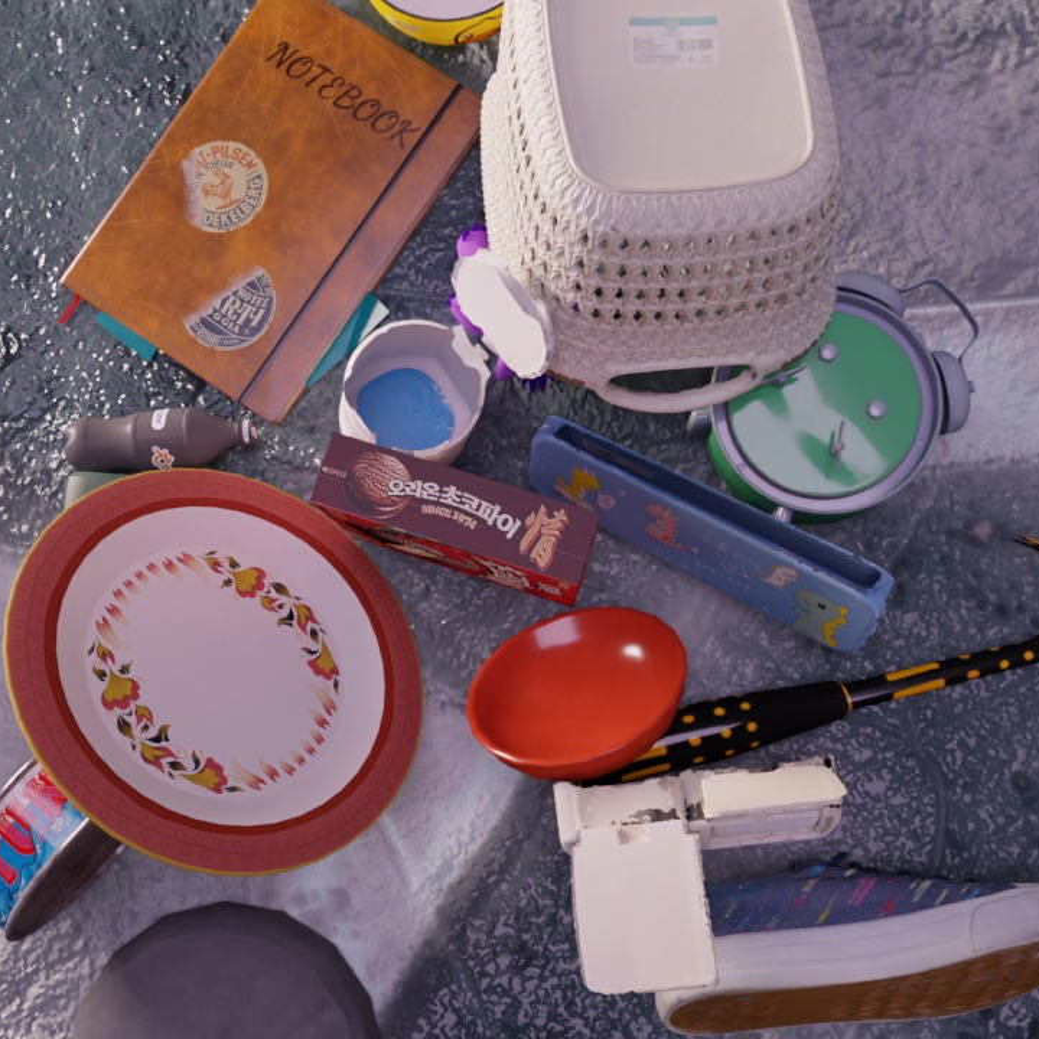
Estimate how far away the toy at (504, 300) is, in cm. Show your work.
Endpoints: (456, 244), (553, 375)
Real size ≈ 9.3 cm
Size in pixels = sqrt((553 - 456)^2 + (375 - 244)^2) = 163 px
Focal length ≈ 1320 px
Distance = focal length * real size / size in pixels = 1320 * 9.3 / 163 = 75.3 cm
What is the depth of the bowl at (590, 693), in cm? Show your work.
Endpoints: (467, 695), (682, 693)
Real size ≈ 11.6 cm
Size in pixels = sqrt((682 - 467)^2 + (695 - 693)^2) = 215 px
Distance = focal length * real size / size in pixels = 1320 * 11.6 / 215 = 71.2 cm
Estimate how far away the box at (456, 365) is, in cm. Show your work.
Endpoints: (507, 264), (343, 435)
Real size ≈ 12.6 cm
Size in pixels = sqrt((507 - 343)^2 + (435 - 264)^2) = 237 px
Distance = focal length * real size / size in pixels = 1320 * 12.6 / 237 = 70.2 cm
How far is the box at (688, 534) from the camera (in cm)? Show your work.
Endpoints: (532, 445), (881, 619)
Real size ≈ 21.2 cm
Size in pixels = sqrt((881 - 532)^2 + (619 - 445)^2) = 390 px
Distance = focal length * real size / size in pixels = 1320 * 21.2 / 390 = 71.8 cm
